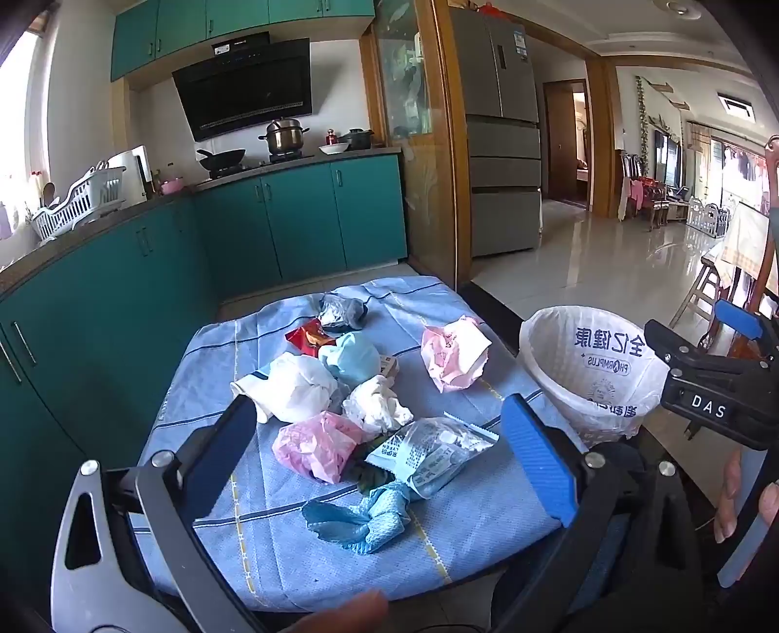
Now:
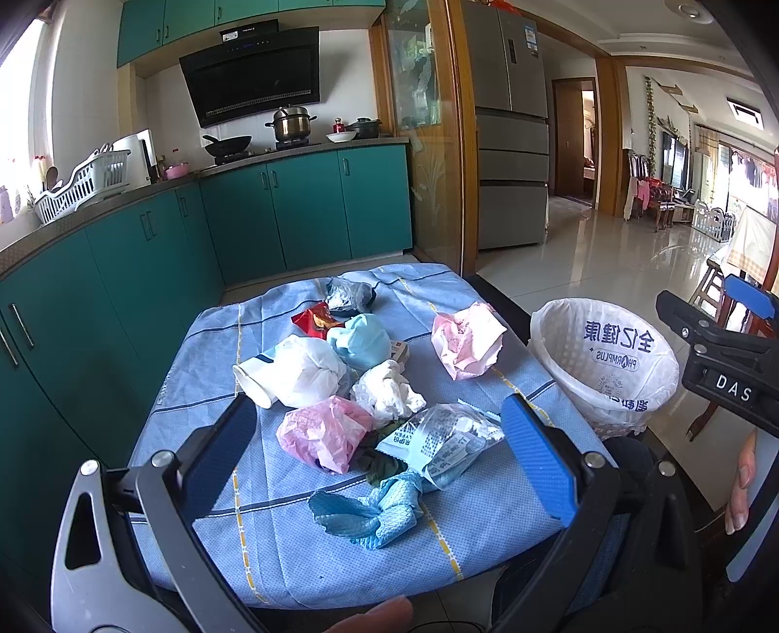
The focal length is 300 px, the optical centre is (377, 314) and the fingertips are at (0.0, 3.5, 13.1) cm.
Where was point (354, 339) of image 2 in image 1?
[343, 357]
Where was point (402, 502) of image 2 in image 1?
[390, 510]
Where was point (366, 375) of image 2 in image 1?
[356, 390]
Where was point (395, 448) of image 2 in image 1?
[383, 460]
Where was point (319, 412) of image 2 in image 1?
[310, 427]
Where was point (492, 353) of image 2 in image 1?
[478, 366]
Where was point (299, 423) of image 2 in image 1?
[292, 438]
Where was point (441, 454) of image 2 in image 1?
[427, 464]
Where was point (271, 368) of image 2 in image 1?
[266, 385]
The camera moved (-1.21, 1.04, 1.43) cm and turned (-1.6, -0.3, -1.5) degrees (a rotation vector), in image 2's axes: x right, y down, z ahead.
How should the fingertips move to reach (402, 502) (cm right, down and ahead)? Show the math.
Same point in image 1: (390, 510)
Lens distortion: too large to triangulate
Estimated depth ~ 19.7 cm
Right of the camera ~ 2.0 cm
Down from the camera ~ 14.5 cm
From the fingertips = (right, down, depth) - fingertips = (2.0, 14.5, 19.7) - (0.0, 3.5, 13.1) = (2.0, 11.0, 6.6) cm
Between the fingers? no
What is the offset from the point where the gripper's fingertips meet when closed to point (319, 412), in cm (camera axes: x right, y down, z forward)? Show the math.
Same point in image 1: (310, 427)
Lens distortion: small
Corrected for the turn = (310, 427) rotated by (1.6, 0.3, 1.5) degrees = (310, 416)
Disparity in x = 310 - 319 = -9 px, too small to triangulate
Estimated depth ~ 24.0 cm
Right of the camera ~ -4.9 cm
Down from the camera ~ 8.3 cm
From the fingertips = (right, down, depth) - fingertips = (-4.9, 8.3, 24.0) - (0.0, 3.5, 13.1) = (-4.9, 4.8, 10.9) cm
Between the fingers? no
